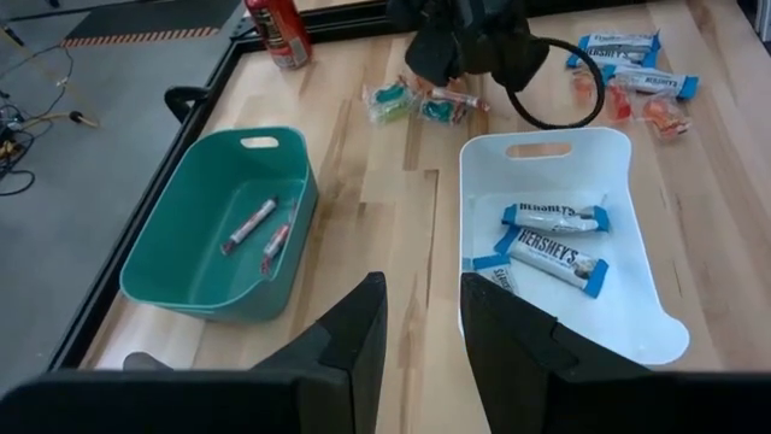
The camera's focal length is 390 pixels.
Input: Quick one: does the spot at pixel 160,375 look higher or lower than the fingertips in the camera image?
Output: lower
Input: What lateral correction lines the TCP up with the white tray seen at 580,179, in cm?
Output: right 17.1 cm
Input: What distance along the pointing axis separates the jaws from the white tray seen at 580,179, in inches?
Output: 10.5 in
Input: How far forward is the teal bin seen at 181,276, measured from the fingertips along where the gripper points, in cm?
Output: 26.7 cm
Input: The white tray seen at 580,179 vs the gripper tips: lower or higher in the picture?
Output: higher
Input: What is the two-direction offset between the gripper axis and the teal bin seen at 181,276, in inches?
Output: left 9.1 in and down 5.5 in
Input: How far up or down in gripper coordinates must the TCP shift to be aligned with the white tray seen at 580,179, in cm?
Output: down 3.4 cm
